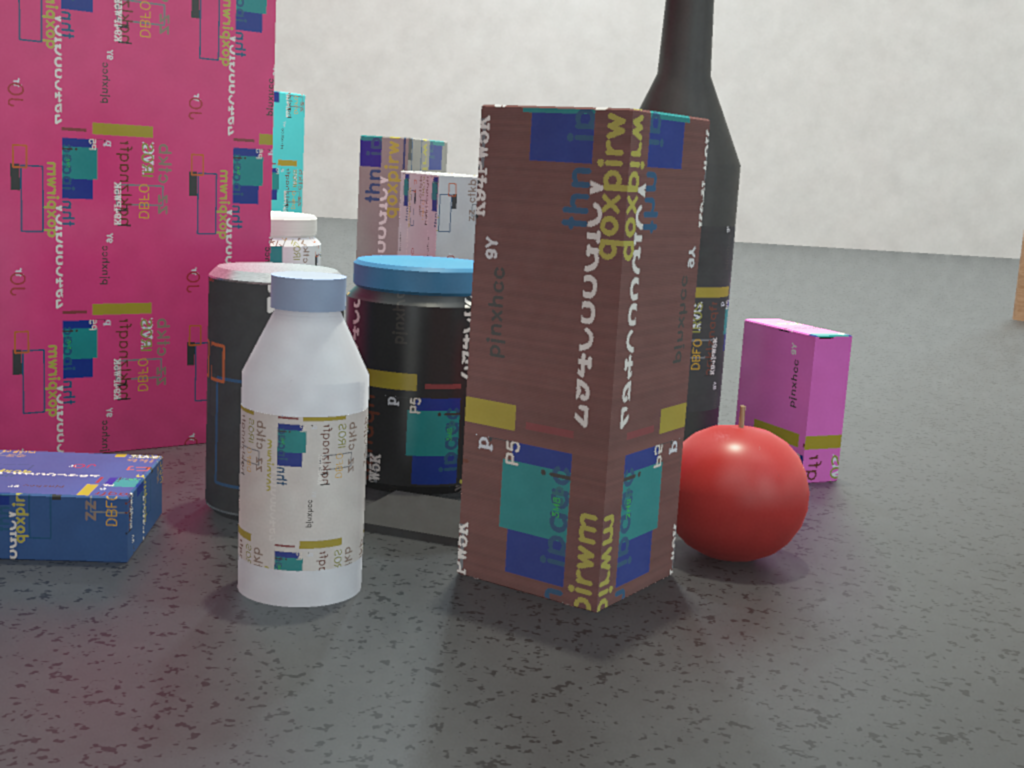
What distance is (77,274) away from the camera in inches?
27.46

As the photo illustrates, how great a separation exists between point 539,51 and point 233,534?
303.5 centimetres

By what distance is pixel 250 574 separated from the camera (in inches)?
19.79

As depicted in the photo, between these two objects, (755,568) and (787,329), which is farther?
(787,329)

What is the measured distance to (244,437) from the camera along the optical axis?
1.635 feet

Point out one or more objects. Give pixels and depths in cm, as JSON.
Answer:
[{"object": "box", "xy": [579, 348], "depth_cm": 50.1}, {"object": "tile", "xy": [415, 517], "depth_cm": 61.7}]

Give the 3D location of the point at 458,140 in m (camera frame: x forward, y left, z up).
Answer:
(3.498, 0.150, 0.683)

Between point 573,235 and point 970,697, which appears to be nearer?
point 970,697

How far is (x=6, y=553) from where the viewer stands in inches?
20.98

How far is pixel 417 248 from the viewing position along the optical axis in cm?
82.3

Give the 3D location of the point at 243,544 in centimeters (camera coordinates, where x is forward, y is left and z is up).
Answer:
(50.5, 10.9, -6.5)

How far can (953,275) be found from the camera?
2.655 metres

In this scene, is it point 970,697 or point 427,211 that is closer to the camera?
point 970,697

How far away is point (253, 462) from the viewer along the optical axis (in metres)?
0.494

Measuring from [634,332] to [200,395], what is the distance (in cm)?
34.8

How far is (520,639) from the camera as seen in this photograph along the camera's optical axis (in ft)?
1.569

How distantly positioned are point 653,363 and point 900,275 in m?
2.183

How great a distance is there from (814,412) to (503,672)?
359 millimetres
